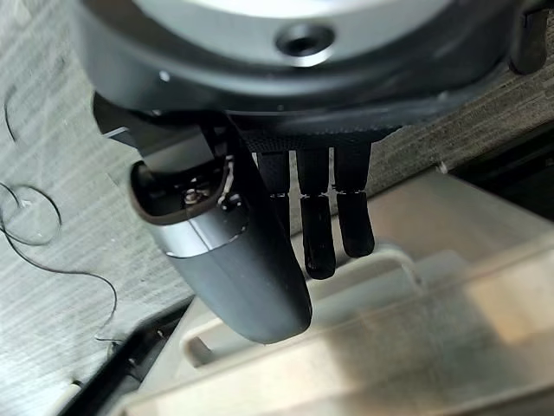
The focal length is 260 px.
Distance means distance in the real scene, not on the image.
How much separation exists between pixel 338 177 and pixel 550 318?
0.095 metres

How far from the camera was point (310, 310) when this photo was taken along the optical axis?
3.30 inches

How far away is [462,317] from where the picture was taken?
0.099 metres

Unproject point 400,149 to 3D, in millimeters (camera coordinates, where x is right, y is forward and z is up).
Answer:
(278, 594, 152)

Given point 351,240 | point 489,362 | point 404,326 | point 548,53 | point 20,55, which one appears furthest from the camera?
point 20,55

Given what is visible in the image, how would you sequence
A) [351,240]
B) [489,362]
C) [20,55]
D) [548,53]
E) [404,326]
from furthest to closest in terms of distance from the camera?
[20,55], [548,53], [351,240], [404,326], [489,362]

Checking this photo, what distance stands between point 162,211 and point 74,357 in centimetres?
137.9

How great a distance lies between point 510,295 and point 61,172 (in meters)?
0.984

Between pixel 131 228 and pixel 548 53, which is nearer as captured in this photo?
pixel 548 53

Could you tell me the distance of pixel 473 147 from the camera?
572 millimetres

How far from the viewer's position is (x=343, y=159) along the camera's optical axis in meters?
0.128

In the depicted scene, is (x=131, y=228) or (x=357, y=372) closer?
(x=357, y=372)

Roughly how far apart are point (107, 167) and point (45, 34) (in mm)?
348

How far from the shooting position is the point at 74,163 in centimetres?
73.2

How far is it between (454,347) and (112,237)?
906 millimetres

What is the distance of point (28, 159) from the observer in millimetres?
752

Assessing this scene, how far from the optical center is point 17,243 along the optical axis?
854 millimetres

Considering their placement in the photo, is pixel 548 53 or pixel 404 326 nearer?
pixel 404 326

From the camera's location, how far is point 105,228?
0.788m

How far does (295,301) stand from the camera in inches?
2.97

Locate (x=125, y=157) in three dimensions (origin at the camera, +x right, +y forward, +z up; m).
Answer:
(-0.413, 0.699, 0.159)

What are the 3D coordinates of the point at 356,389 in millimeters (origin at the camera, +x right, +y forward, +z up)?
(30, 99, -66)
